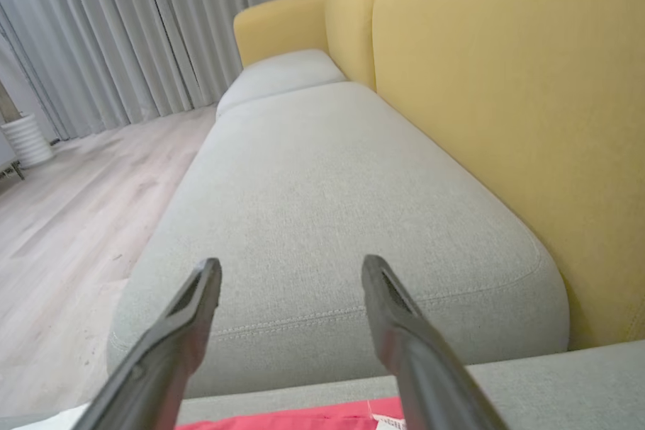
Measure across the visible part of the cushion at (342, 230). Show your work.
True span ~ 52.1 cm
Opposite edges: (141, 256), (507, 210)
Span in pixels = sqrt((507 - 141)**2 + (256 - 210)**2) = 369 px
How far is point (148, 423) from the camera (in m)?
0.064
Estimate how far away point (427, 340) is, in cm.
7.8
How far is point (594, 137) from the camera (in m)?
0.341
